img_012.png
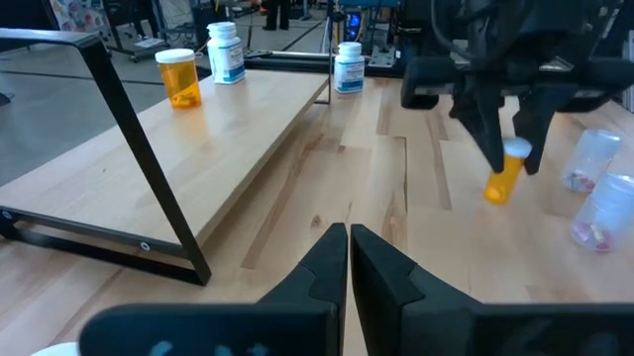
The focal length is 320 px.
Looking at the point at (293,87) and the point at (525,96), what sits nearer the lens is the point at (525,96).
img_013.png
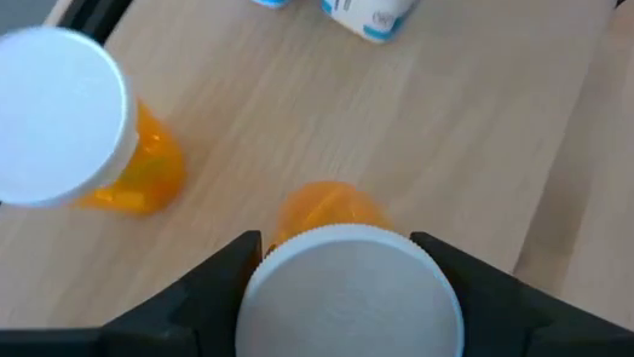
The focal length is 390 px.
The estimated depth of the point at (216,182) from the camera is 18.8 centimetres.
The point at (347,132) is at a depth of 19.3 centimetres.
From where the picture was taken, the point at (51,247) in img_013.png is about 17.7 centimetres away.
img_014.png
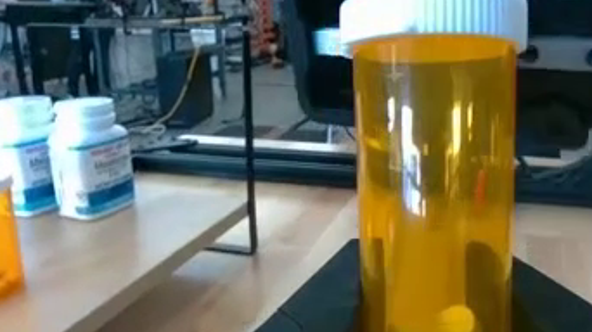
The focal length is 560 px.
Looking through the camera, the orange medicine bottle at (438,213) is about 7.5 centimetres away.
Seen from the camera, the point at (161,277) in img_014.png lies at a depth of 40.4 centimetres.
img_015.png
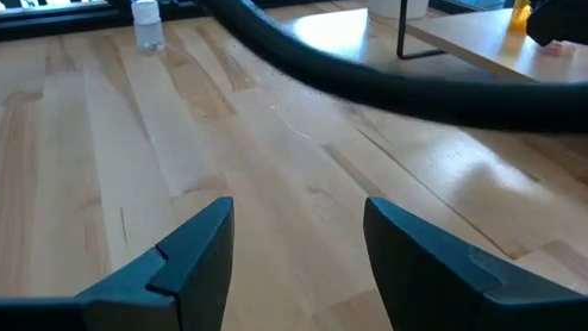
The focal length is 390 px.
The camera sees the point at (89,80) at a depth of 43.8 centimetres.
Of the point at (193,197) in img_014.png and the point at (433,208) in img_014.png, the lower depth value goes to the point at (433,208) in img_014.png.
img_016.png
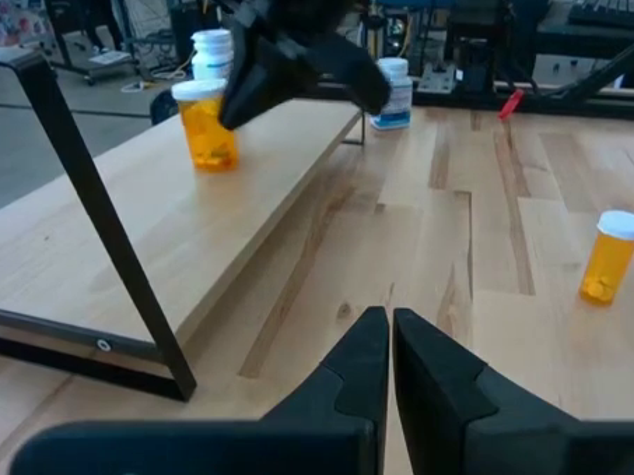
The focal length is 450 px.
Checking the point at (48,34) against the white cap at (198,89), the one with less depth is the white cap at (198,89).
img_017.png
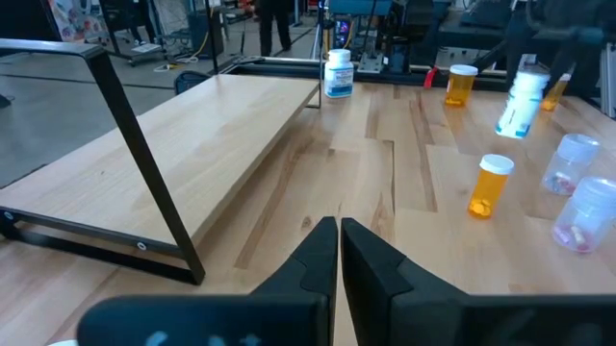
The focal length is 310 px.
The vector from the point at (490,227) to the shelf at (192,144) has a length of 37.1 centimetres.
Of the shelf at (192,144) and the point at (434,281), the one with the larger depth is the shelf at (192,144).
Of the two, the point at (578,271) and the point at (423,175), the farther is the point at (423,175).
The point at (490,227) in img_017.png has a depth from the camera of 35.1 centimetres.
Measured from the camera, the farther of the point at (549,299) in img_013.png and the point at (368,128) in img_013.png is the point at (368,128) in img_013.png.
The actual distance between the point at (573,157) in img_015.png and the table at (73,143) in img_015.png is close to 44.1 centimetres.
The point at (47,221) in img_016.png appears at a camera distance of 37.8 centimetres.
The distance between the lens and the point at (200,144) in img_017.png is 39.8 centimetres.
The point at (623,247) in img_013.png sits 23.6 centimetres from the camera.
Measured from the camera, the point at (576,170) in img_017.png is 36.9 centimetres away.
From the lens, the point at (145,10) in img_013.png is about 20.7 centimetres away.
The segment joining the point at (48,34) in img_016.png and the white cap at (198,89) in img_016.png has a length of 408.5 centimetres.
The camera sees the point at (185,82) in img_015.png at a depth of 43.9 centimetres.
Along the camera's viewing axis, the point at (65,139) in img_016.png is 16.4 centimetres out.
